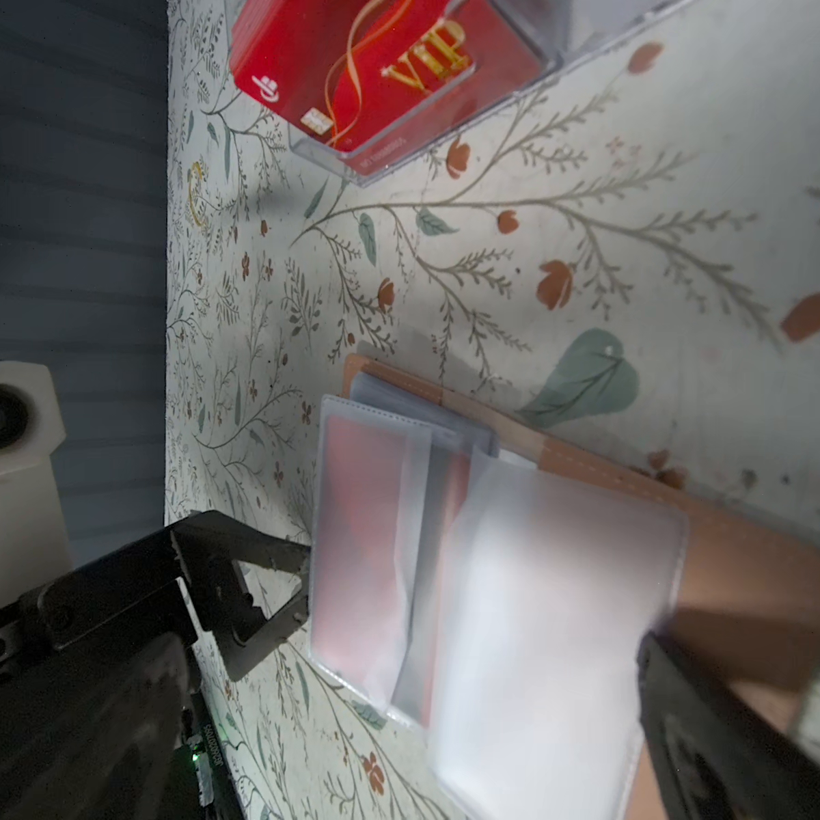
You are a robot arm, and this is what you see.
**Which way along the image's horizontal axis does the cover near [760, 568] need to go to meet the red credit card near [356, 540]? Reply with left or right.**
left

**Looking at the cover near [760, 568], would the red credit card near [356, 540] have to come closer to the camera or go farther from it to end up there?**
closer

